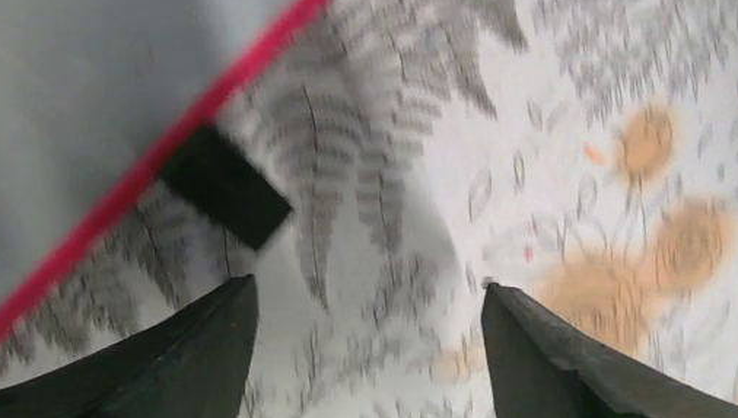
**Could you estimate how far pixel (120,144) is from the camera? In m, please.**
I'd say 0.139 m.

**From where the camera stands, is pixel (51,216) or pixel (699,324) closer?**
It's pixel (51,216).

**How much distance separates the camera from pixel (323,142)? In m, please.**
Maybe 0.153 m.

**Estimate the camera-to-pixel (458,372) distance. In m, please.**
0.178 m, roughly.

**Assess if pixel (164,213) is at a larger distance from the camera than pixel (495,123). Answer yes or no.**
no

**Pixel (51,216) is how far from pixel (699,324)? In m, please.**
They're about 0.193 m apart.

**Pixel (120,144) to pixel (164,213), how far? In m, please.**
That's roughly 0.018 m.

